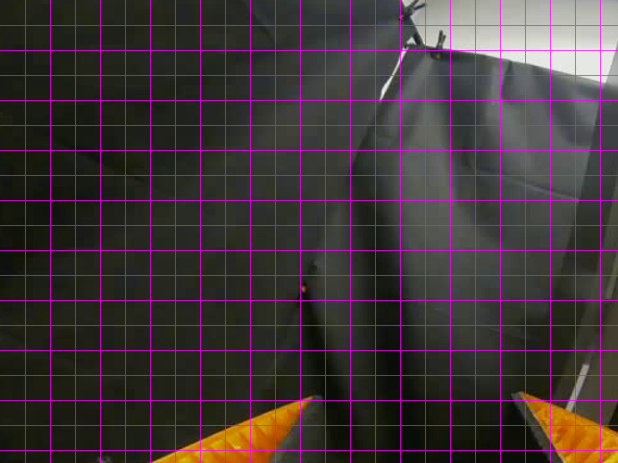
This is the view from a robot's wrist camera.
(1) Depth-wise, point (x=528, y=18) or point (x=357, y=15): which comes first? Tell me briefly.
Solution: Closer: point (x=357, y=15)
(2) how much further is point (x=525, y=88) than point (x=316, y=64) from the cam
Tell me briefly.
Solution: Something like 11.6 cm.
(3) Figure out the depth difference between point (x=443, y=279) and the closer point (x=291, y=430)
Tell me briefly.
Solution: By about 63.4 cm.
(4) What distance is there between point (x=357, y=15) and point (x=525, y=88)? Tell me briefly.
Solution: Roughly 46.3 cm in a straight line.
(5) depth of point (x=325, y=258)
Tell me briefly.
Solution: 81.7 cm.
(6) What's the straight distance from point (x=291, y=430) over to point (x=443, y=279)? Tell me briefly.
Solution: Roughly 69.1 cm.
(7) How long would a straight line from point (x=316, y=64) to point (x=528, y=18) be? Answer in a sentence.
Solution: I get 152.4 cm.
